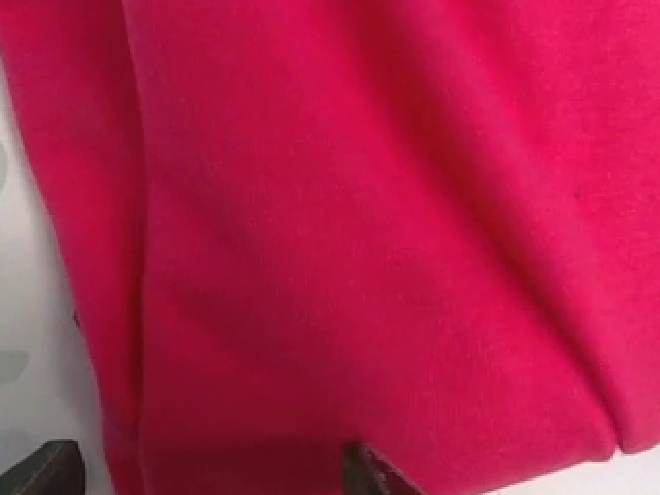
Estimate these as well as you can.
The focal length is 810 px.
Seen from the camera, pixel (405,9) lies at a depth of 13 cm.
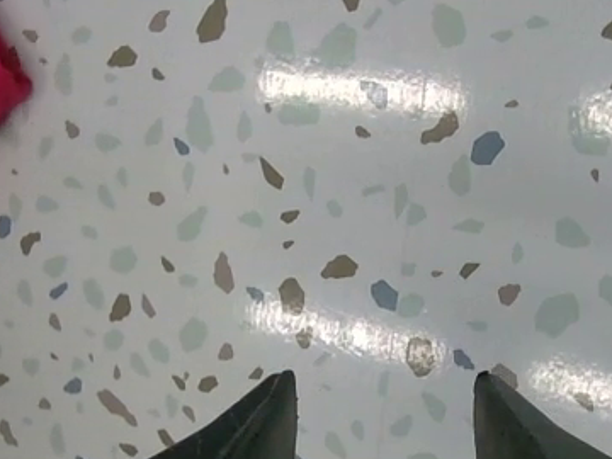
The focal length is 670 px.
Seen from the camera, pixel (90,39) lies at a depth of 38 cm.
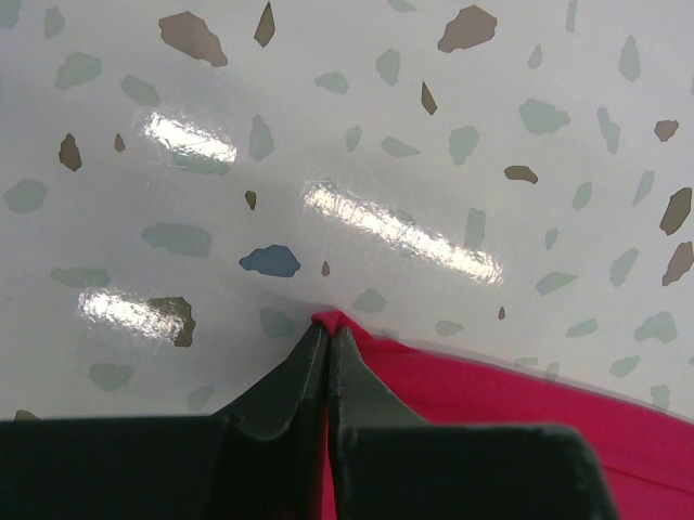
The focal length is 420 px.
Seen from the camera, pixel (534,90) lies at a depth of 15 cm.
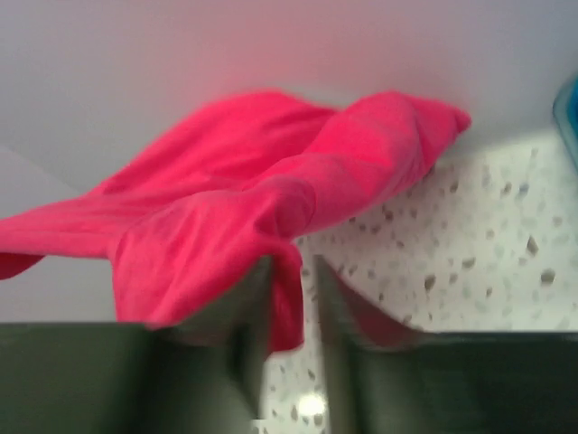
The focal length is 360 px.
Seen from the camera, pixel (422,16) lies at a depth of 42 cm.
